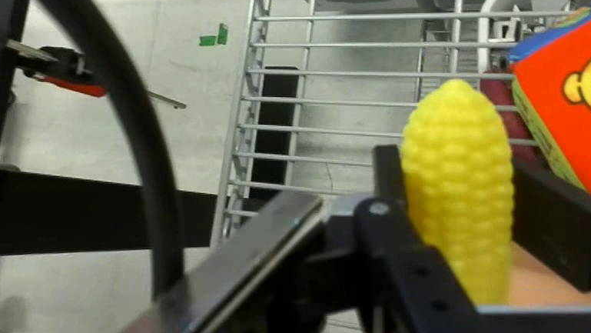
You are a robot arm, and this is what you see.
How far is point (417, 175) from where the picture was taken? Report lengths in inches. 6 inches from the camera.
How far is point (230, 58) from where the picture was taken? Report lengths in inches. 53 inches from the camera.
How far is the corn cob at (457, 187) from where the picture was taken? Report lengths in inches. 6 inches from the camera.
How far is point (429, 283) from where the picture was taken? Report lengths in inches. 4 inches from the camera.
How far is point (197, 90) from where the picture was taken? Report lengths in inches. 54 inches from the camera.
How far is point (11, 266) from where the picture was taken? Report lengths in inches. 56 inches from the camera.
